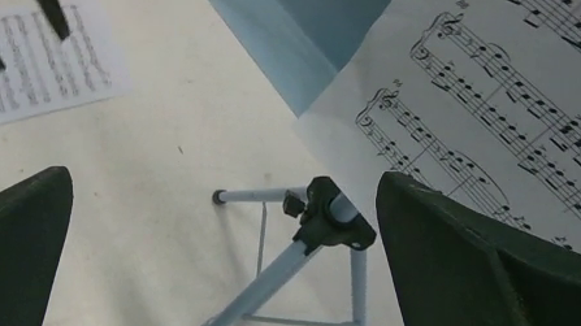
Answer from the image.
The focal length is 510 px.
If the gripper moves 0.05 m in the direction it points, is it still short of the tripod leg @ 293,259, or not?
yep
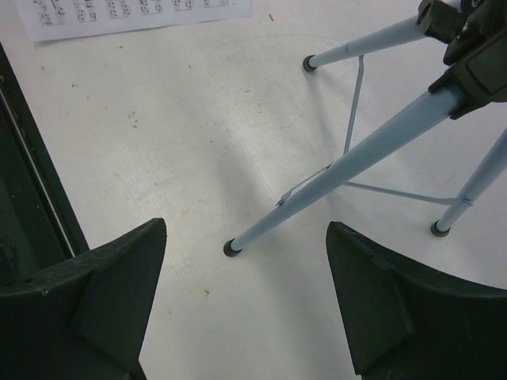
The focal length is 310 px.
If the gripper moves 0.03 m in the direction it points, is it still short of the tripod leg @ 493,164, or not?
yep
